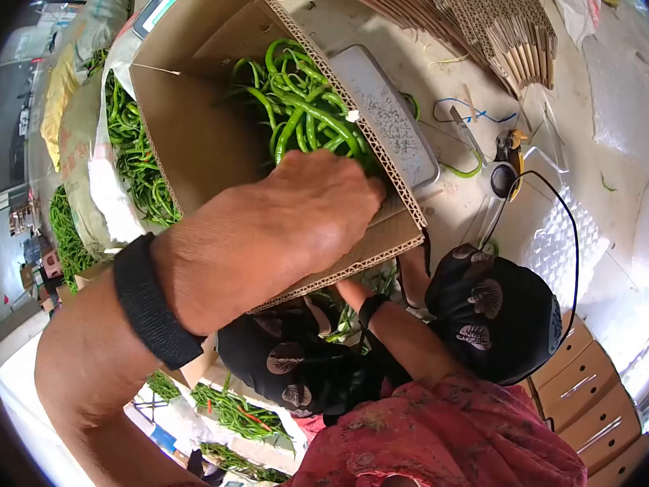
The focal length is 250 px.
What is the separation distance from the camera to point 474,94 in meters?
0.422

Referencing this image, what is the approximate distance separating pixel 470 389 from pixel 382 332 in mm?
171

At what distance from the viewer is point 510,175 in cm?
44.7

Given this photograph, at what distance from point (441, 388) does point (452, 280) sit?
167 mm

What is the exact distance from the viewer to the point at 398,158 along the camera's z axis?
1.479 feet

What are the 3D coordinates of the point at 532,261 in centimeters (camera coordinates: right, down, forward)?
(51.8, 5.5, 46.2)

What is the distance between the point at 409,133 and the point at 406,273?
308 millimetres

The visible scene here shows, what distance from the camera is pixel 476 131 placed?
45.2cm

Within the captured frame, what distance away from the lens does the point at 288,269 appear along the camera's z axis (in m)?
0.117

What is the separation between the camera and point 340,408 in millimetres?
344

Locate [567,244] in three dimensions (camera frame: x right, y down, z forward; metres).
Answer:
(0.655, 0.016, 0.433)

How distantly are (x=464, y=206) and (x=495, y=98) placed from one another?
28.3 cm

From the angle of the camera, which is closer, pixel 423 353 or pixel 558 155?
pixel 423 353

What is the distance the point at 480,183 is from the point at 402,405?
503 mm

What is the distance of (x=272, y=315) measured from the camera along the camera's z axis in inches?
13.73

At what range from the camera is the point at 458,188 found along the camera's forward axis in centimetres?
51.5

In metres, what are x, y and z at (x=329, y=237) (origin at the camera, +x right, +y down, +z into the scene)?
(0.003, -0.003, 0.131)

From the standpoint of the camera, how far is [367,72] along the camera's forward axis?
40.6cm

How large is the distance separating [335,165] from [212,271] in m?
0.101
